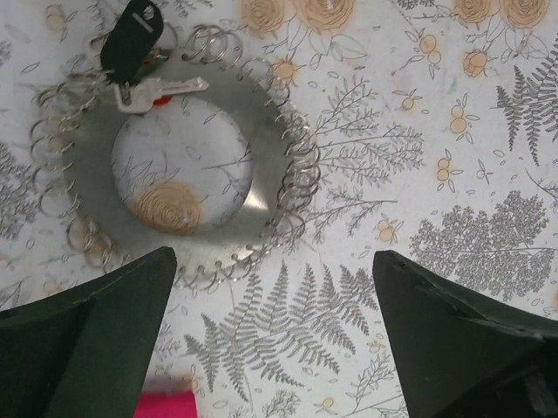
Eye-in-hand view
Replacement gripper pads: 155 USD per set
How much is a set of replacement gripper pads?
A set of replacement gripper pads costs 155 USD.
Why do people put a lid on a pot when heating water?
A lid traps heat and steam, so the water boils faster.
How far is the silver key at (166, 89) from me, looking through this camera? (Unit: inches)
8.0
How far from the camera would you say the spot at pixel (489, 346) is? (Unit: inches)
2.7
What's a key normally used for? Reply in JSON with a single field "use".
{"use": "opening and closing locks"}
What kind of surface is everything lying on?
A pale surface with a floral and fern print
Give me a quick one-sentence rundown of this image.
A flat metal ring with small wire loops around its edge lies on a botanical-print surface, with a black-headed key resting on it, a bit of something bright pink at the bottom edge, and dark gripper jaws in view.
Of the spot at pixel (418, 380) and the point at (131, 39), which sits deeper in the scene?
point at (131, 39)
